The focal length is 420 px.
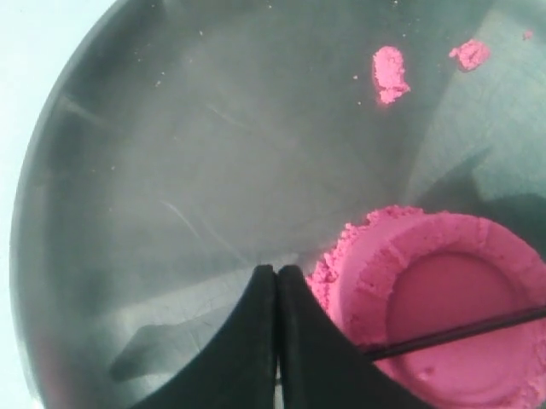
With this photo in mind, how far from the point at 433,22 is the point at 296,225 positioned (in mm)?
101

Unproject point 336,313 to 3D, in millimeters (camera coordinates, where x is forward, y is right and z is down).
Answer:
(128, 20, 39)

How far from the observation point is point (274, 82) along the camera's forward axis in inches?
6.55

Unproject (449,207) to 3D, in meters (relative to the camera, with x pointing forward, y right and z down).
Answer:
(0.161, 0.068, 0.008)

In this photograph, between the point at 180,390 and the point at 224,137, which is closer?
the point at 180,390

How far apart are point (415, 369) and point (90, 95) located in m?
0.14

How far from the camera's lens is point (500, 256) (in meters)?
0.12

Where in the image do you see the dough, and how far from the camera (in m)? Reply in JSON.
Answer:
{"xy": [426, 290], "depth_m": 0.124}

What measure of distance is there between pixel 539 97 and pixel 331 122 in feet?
0.28

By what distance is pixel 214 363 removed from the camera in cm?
7.1

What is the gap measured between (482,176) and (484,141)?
1.5cm

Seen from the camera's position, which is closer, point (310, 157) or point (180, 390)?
point (180, 390)

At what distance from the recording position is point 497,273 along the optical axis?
0.411ft

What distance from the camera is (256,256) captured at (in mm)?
155

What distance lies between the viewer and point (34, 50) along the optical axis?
17.6cm

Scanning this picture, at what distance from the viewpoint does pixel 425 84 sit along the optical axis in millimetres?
169

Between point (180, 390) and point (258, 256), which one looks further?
point (258, 256)

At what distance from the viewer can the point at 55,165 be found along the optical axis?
0.512 feet
